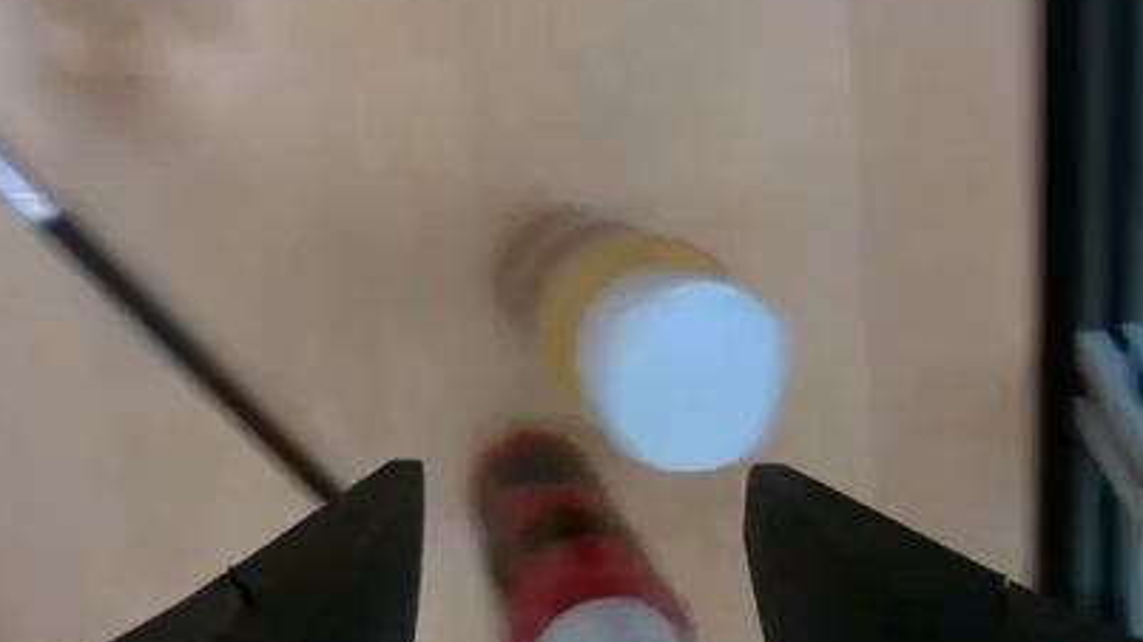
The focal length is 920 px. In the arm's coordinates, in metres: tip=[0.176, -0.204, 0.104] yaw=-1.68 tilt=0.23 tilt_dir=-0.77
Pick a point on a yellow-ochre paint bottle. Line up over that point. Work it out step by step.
Yellow-ochre paint bottle: pixel (663, 342)
Spot straight below the gripper: (473, 342)
Error right in the picture ≈ 0.015 m
Error up in the picture ≈ 0.016 m
Picture right, in the arm's axes = (cos(yaw), sin(yaw)) = (cos(-1.68), sin(-1.68)) = (-0.109, -0.994)
Picture up, in the arm's axes = (-sin(yaw), cos(yaw)) = (0.994, -0.109)
Move = error right * picture right + error up * picture up = 0.015 * (-0.109, -0.994) + 0.016 * (0.994, -0.109) = (0.014, -0.017) m
New position = tip + move = (0.176, -0.204) + (0.014, -0.017) = (0.190, -0.221) m
Length of the move = sqrt(0.014^2 + (-0.017)^2) = 0.022 m
Lined up already (within 0.02 m)? 0.022 >= 0.02, so no
